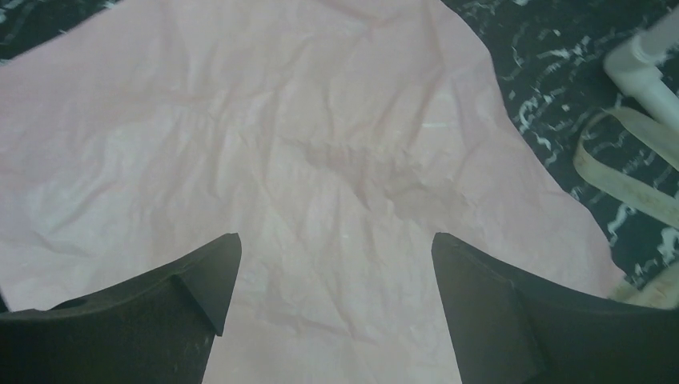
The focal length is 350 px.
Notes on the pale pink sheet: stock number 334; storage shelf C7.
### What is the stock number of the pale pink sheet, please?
The stock number of the pale pink sheet is 334.

### how much further is pixel <648, 63> than pixel <185, 367> from the cam
In cm, please. Use a full sentence.
The depth gap between pixel <185, 367> and the farther pixel <648, 63> is 24.0 cm.

### the depth at pixel <552, 131>? In cm, please. Use a full sentence.
From where the picture was taken, pixel <552, 131> is about 37.1 cm away.

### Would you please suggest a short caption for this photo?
Gripper above a pale sheet

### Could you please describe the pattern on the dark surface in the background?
It has a marble-like pattern of irregular light veins on a dark ground.

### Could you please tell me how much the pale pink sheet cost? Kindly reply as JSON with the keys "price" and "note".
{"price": null, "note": "The price can't be determined from the photo."}

